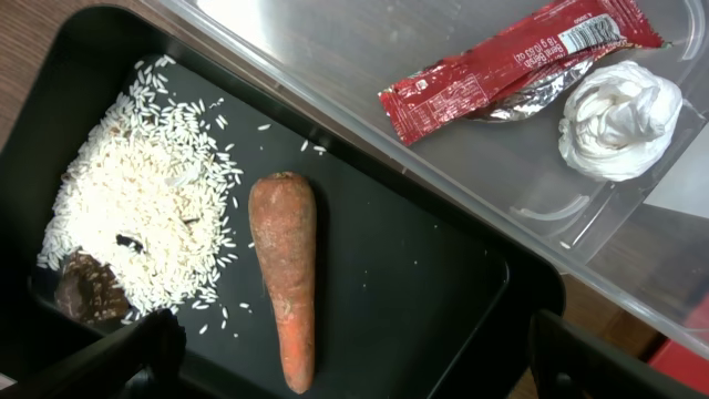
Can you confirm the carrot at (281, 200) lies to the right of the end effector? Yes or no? No.
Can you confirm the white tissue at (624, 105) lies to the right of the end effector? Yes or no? Yes.
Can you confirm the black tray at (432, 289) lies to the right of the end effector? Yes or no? Yes.
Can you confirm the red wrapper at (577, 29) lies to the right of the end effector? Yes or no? Yes.
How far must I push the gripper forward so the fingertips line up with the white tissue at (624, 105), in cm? 9.0 cm.
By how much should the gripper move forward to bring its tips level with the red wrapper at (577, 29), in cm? 11.9 cm.
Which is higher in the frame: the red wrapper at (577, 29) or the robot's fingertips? The red wrapper at (577, 29).
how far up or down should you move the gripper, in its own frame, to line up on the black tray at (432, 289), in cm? 7.0 cm down.
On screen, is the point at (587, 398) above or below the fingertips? Below.
